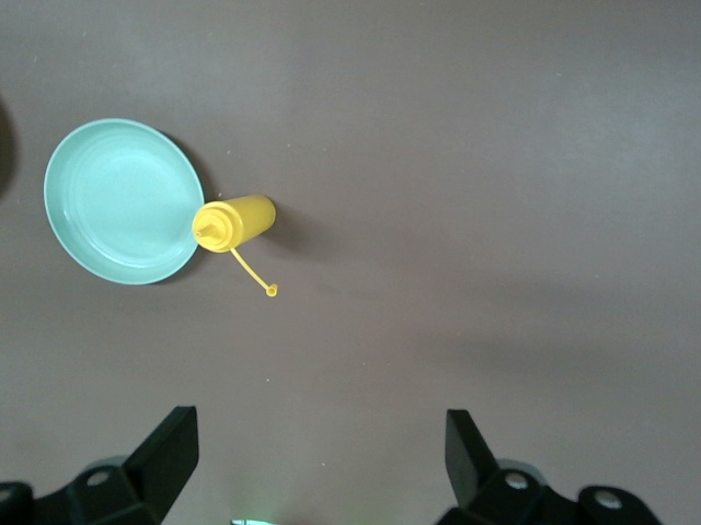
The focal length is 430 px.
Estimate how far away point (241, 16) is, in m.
0.474
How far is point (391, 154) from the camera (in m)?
0.502
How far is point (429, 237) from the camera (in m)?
0.523
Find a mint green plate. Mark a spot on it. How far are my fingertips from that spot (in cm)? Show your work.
Where the fingertips would meet: at (325, 418), depth ≈ 16.4 cm
Mint green plate: at (123, 191), depth ≈ 52.4 cm
Ahead = object depth - fingertip depth = 52.4 - 16.4 = 36.0 cm
Right of the fingertips ≈ -27.6 cm
Down from the fingertips ≈ -15.0 cm
Straight-line distance = sqrt(ahead^2 + right^2 + down^2) = sqrt(36.0^2 + (-27.6)^2 + (-15.0)^2) = 47.8 cm
